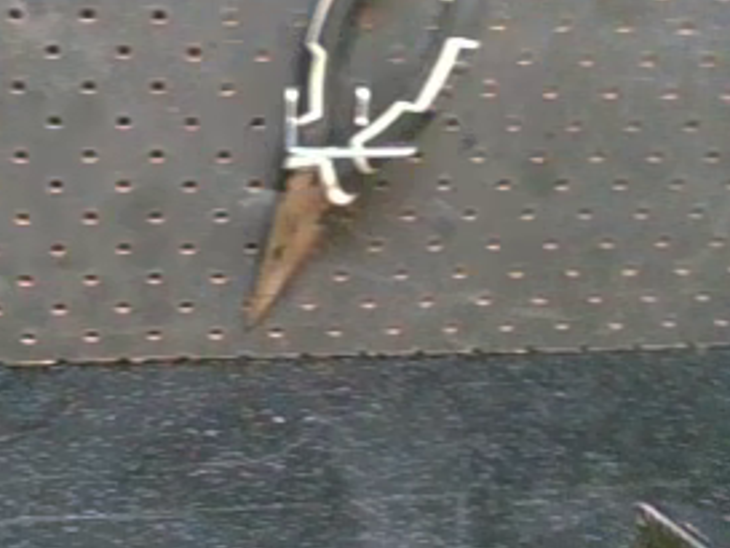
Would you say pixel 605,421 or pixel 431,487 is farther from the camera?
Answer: Pixel 605,421 is farther.
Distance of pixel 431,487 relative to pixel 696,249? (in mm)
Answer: Just about 169 mm.
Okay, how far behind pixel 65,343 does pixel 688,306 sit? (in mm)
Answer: Pixel 688,306 is farther by 80 mm.
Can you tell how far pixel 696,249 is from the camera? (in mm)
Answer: About 412 mm.
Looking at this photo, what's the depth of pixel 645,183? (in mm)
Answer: About 390 mm from the camera.
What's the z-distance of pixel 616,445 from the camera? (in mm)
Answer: 366 mm from the camera.
